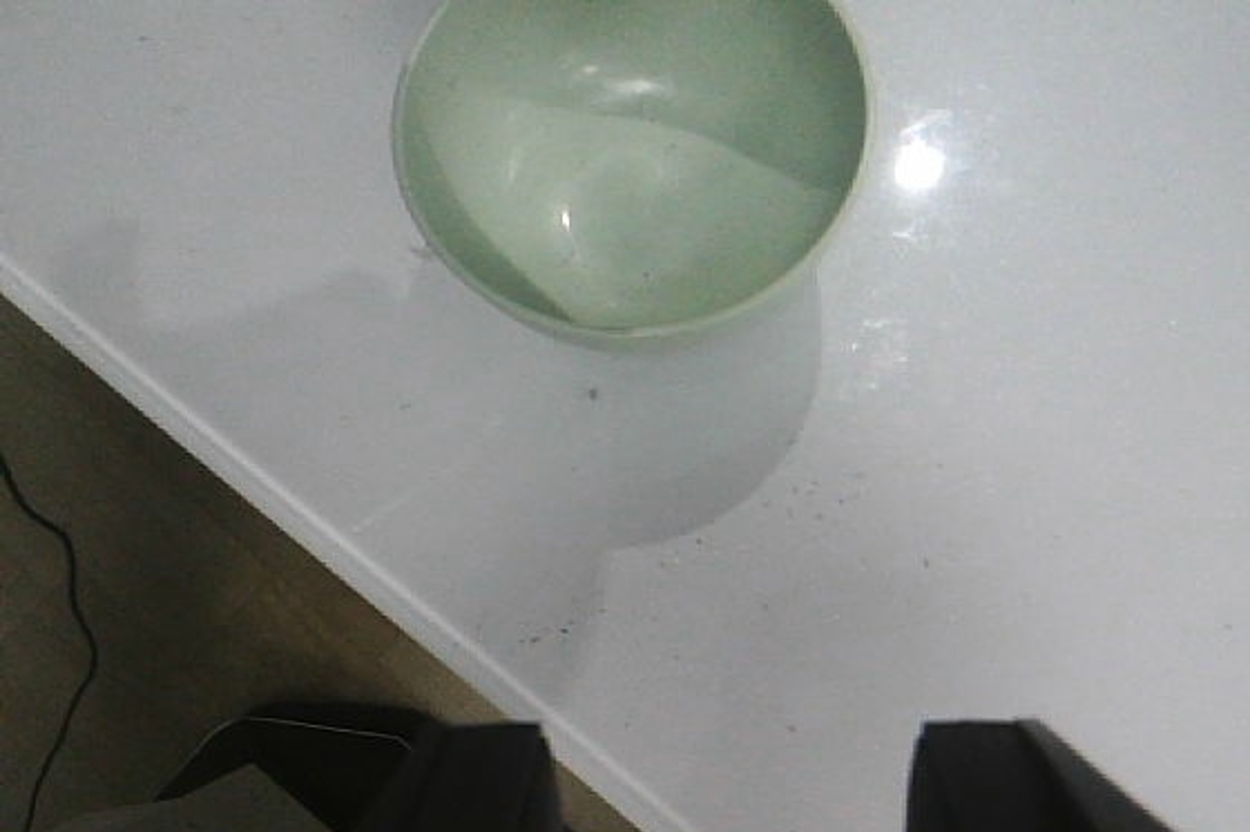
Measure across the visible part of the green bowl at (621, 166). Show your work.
Actual span ~ 12.8 cm
Edges: (398, 168), (858, 168)
Span in pixels = 858 - 398 = 460 px
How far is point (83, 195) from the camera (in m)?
0.376
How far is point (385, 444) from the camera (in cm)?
35.2
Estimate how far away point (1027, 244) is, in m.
0.368
